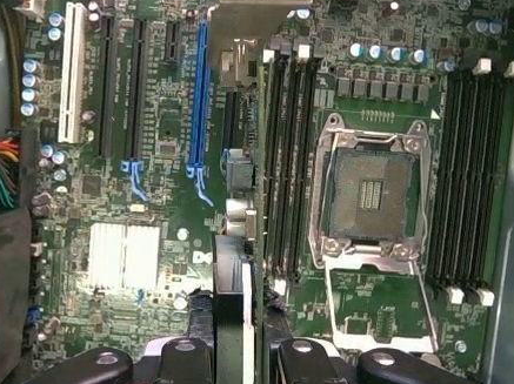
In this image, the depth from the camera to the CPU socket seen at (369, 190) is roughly 12.0 inches.
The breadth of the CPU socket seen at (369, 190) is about 3.0 inches.
